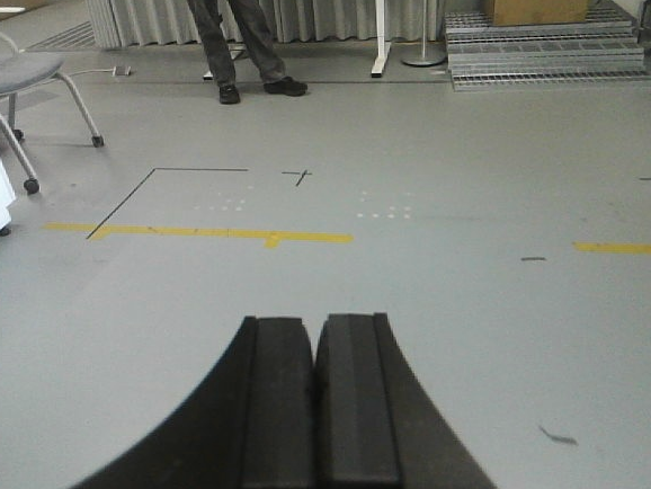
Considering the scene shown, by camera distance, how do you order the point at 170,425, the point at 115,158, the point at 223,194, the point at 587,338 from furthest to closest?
1. the point at 115,158
2. the point at 223,194
3. the point at 587,338
4. the point at 170,425

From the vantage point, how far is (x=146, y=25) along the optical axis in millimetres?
3926

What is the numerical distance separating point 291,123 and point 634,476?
1.974 m

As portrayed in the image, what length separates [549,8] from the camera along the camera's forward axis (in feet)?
9.592

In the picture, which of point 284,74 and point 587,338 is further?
point 284,74

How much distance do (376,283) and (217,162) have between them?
1037 millimetres

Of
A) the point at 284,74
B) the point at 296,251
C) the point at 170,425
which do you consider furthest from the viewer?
the point at 284,74

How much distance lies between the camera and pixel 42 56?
229.6 cm

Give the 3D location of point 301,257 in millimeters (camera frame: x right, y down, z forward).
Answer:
(-74, 39, 1694)

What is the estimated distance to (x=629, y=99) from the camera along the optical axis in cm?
254.5

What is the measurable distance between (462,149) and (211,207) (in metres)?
1.026

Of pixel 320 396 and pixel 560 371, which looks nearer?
pixel 320 396

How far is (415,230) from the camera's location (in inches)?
69.84

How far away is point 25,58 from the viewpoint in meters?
2.316

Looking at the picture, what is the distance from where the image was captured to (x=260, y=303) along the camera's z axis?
5.007ft

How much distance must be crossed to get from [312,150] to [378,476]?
2.285m

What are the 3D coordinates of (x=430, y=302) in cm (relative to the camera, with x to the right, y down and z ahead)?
(27.7, 15.2, 148.6)

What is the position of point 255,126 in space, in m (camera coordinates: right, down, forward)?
(-0.333, -0.559, 2.603)

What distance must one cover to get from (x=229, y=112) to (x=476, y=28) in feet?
4.705

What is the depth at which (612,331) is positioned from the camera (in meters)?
1.357

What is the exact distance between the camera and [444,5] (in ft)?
11.575

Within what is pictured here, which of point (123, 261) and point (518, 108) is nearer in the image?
point (123, 261)

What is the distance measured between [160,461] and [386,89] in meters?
2.965
